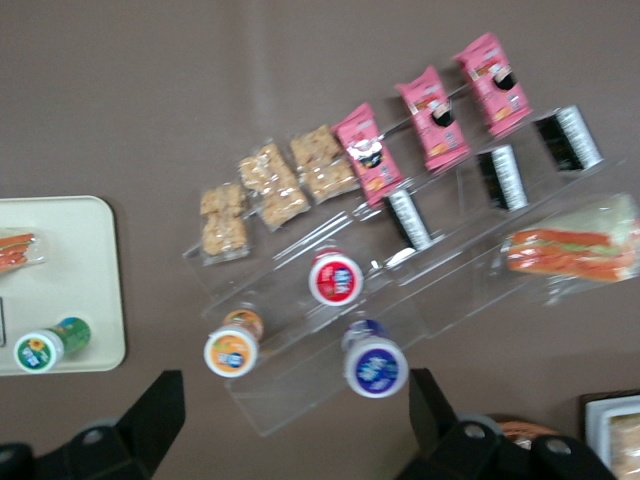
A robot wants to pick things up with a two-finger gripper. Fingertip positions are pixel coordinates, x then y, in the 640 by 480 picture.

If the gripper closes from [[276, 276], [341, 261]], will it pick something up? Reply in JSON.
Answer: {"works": false, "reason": "finger_hits_object"}

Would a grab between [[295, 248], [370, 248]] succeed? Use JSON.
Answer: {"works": false, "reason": "slips"}

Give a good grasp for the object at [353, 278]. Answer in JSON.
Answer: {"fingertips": [[302, 283], [366, 267]]}

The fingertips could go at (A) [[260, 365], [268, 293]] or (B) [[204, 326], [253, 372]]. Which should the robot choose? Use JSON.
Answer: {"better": "B", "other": "slips"}

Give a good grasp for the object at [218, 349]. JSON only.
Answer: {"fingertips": [[206, 327], [266, 359]]}

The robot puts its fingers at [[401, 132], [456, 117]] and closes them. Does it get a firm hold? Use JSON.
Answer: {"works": true}

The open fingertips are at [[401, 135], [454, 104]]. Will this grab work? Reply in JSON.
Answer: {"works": true}

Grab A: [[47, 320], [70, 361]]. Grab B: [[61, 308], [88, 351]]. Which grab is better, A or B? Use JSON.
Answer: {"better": "A", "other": "slips"}

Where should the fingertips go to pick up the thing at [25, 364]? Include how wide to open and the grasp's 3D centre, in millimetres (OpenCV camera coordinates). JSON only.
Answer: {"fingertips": [[35, 321], [65, 367]], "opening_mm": 76, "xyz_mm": [-382, 146, 532]}

